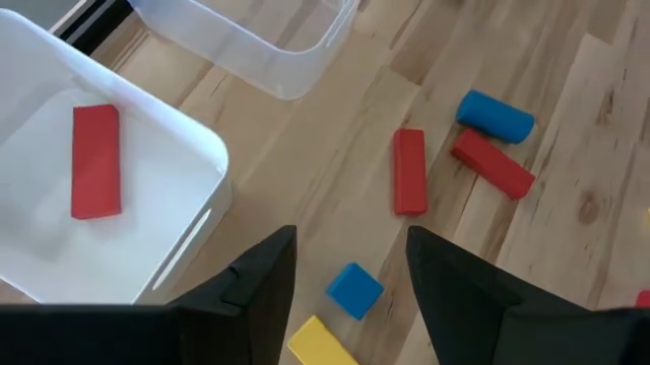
> Based on this photo, what's the distance between the yellow block seen at (320, 342) and the small blue cube seen at (354, 290)? Answer in cm.
Just about 5.0 cm.
> gripper aperture needed for the small blue cube? Answer in cm.
About 3.4 cm across.
